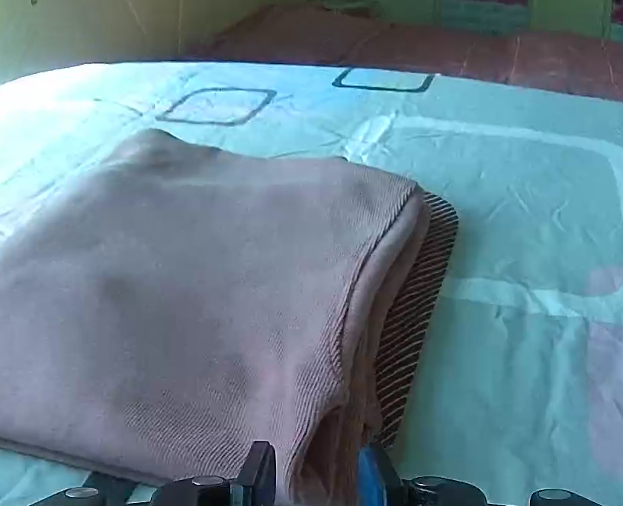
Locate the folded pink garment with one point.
183,312
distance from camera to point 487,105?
50.9 cm
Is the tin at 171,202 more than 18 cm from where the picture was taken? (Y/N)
not in the image
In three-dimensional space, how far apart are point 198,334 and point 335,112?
31.5 cm
